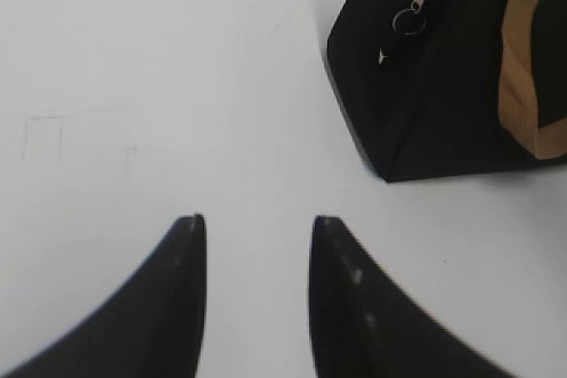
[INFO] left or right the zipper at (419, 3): right
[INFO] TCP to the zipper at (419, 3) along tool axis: 262 millimetres
